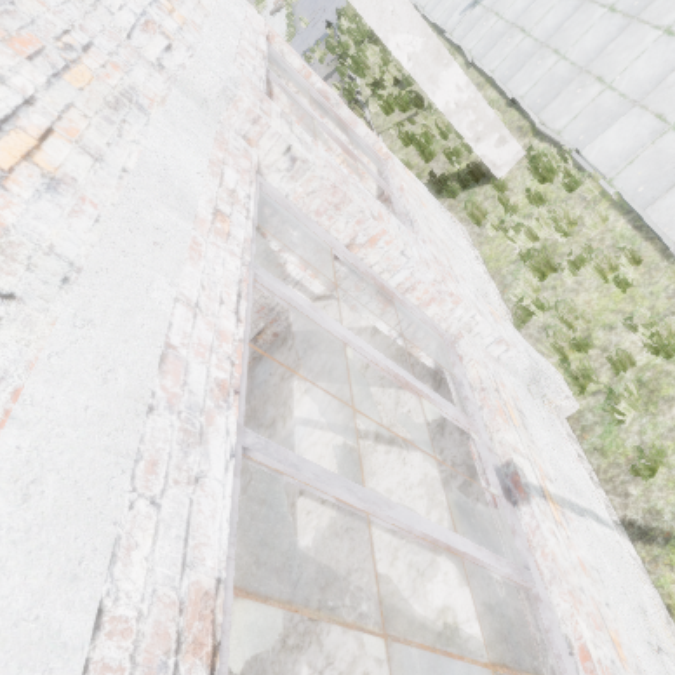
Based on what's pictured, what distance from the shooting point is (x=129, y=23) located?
12.4 feet

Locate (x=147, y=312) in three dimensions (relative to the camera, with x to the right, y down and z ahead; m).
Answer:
(-0.64, -0.07, 2.09)

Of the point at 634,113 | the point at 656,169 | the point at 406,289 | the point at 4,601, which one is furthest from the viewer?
the point at 634,113

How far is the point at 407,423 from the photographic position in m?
6.09

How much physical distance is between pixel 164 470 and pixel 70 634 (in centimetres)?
53

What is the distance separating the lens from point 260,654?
19.4 feet

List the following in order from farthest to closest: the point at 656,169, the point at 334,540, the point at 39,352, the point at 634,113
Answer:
the point at 634,113 > the point at 656,169 > the point at 334,540 > the point at 39,352

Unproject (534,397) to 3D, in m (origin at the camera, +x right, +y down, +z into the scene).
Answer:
(2.03, 0.62, 5.46)

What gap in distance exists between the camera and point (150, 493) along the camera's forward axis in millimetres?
1537

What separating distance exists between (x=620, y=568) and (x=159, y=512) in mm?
3758

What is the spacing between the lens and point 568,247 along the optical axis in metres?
7.46

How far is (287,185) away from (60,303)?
272 cm

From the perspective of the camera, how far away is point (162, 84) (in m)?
3.75

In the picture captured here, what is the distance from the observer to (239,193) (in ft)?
11.3

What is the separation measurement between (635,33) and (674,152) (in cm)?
324

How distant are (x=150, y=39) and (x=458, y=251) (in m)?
4.83

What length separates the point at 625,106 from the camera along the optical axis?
818 centimetres

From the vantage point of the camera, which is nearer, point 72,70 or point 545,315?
point 72,70

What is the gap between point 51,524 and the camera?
4.28ft

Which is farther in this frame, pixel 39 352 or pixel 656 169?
pixel 656 169

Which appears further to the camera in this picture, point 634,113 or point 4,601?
point 634,113

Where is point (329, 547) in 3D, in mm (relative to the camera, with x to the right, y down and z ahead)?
(-80, 2343, 5981)

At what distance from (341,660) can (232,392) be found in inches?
158
